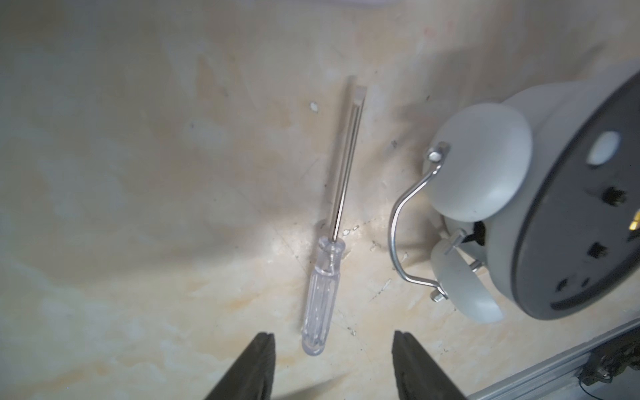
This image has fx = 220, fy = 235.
**Question:** what's the real distance the screwdriver located at x=322, y=287 to the spot at x=350, y=34
Roughly is fine. Reply in plain English.
**Answer:** Looks like 11 cm.

**Question:** Next, the distance between the spot at x=414, y=151 and the spot at x=204, y=284. Roughly is fine. Reply in plain English.
**Answer:** Looks like 13 cm.

**Question:** Give the depth of the spot at x=452, y=360 relative to the camera. Roughly is fine. Reply in plain English.
**Answer:** Depth: 21 cm.

**Question:** I'm wondering how far the spot at x=188, y=296 is from the spot at x=452, y=360. Roughly is fine. Reply in plain English.
**Answer:** About 23 cm, straight-line.

**Question:** Find the distance between the spot at x=306, y=267 and the spot at x=384, y=253. Roughly is fine. Reply in plain English.
**Answer:** About 5 cm apart.

**Question:** depth from camera for the screwdriver located at x=322, y=287
Roughly is fine. Reply in plain English.
**Answer:** Depth: 13 cm.

